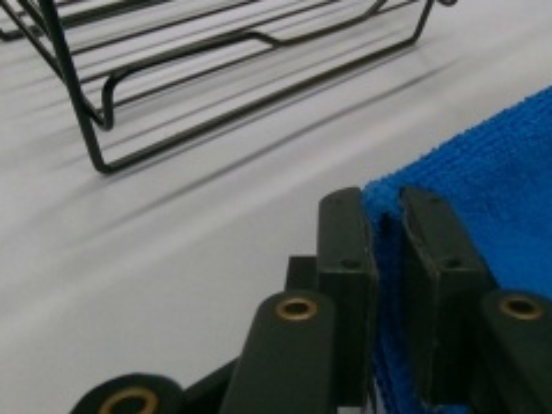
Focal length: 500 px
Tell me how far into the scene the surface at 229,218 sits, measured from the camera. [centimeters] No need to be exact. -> 20 centimeters.
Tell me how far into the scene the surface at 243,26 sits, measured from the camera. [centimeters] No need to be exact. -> 29 centimeters.
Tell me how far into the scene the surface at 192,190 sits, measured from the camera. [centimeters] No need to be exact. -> 21 centimeters.
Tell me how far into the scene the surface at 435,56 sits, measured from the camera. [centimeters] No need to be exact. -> 29 centimeters.
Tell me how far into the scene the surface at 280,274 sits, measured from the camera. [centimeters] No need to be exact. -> 19 centimeters.
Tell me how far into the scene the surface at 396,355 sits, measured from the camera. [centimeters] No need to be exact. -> 9 centimeters.
